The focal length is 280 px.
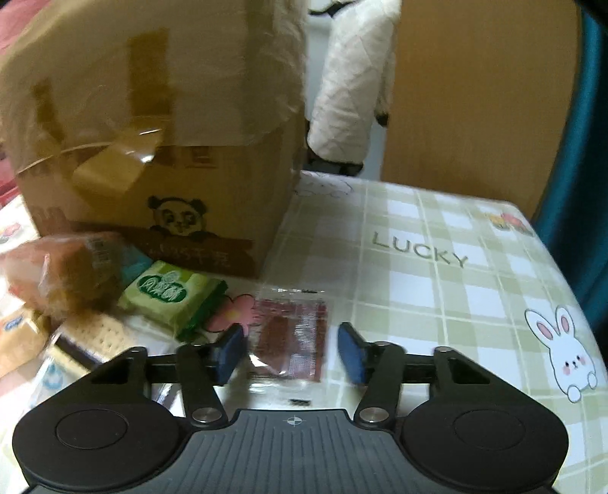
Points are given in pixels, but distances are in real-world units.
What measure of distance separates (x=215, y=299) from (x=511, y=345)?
0.219 metres

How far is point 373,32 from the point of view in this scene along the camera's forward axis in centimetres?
45.4

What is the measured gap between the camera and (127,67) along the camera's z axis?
0.363 ft

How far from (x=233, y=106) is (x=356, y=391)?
0.543 ft

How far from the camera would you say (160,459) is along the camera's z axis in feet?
0.135

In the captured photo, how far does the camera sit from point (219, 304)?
192 millimetres

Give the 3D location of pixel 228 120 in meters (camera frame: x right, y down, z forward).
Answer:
(-0.034, -0.076, 0.131)

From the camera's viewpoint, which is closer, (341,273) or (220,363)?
(220,363)

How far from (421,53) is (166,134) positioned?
1.482ft

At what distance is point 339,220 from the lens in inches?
10.78

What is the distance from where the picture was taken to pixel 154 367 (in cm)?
8.0

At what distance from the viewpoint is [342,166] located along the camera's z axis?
0.755 meters

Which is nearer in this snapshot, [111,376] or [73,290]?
[111,376]

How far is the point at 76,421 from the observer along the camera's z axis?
0.144 feet

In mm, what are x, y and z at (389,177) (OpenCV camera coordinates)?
(194, -181, 533)

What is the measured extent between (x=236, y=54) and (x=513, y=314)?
264 millimetres

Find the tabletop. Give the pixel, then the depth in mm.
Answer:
(437,304), 192 mm

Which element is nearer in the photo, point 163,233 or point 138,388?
point 138,388
